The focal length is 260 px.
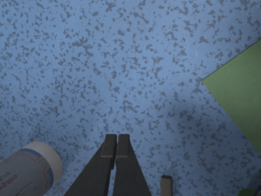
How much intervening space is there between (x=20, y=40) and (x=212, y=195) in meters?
0.216

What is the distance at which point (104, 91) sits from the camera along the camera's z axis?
22.7 cm

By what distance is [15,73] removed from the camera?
25.8 cm

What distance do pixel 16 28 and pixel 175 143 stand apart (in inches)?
6.84

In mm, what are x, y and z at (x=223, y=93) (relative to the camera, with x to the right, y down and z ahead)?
(66, -3, 185)

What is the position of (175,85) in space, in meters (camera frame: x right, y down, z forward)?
(0.034, -0.010, 0.201)

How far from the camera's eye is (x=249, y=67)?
6.82 inches

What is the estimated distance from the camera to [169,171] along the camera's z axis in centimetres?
22.7

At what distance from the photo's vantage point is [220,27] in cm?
17.6

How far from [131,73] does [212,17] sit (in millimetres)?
74

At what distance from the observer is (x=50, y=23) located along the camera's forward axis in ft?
0.740

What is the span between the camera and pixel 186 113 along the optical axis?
205 millimetres

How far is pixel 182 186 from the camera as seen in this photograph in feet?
0.744

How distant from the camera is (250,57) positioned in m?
0.171

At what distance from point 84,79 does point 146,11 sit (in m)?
0.080

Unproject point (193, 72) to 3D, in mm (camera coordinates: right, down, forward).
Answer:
(46, -19, 193)
